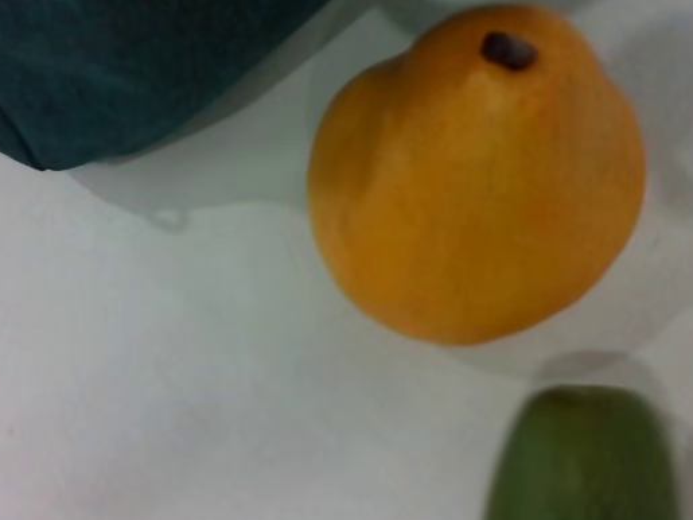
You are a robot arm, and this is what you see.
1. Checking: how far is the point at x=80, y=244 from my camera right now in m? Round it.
About 0.22 m from the camera.
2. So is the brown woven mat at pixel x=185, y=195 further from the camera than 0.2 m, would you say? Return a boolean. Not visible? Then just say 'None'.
None
